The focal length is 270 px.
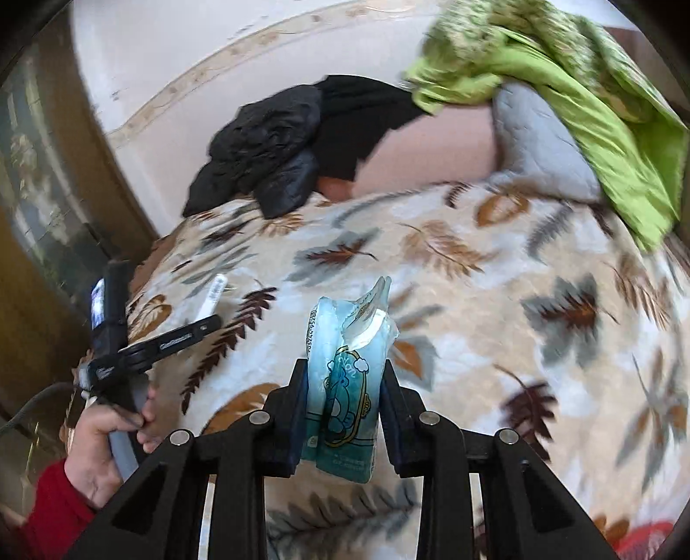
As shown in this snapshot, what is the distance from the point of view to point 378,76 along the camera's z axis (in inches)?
26.53

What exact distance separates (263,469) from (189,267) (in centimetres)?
59.0

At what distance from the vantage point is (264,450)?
0.213 feet

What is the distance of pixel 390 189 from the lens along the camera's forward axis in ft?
2.028

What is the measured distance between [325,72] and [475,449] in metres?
0.959

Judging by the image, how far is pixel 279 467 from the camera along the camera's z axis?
6.0 cm

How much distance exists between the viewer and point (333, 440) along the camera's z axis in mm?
90

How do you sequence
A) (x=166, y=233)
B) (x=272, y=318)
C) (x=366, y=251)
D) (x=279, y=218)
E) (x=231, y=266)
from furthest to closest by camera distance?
(x=166, y=233), (x=279, y=218), (x=231, y=266), (x=366, y=251), (x=272, y=318)

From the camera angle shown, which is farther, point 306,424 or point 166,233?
point 166,233

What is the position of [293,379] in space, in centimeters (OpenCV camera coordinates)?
(-2.0, 3.9, 9.9)

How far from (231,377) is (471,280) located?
13.13 inches

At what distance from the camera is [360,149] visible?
0.588 meters

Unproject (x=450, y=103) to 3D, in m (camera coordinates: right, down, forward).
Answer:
(0.262, -0.445, 0.522)

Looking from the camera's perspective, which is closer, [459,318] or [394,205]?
[459,318]

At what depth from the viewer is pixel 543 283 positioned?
279mm

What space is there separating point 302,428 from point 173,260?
2.209 ft

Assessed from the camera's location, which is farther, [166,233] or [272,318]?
[166,233]

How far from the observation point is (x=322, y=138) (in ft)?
1.962

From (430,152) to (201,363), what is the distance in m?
0.627

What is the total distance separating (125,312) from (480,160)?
0.710m

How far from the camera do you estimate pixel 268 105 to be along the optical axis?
1.923ft

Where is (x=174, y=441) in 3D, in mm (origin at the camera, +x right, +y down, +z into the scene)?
(-52, 48, 58)

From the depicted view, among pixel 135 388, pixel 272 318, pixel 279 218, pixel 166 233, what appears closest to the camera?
pixel 135 388
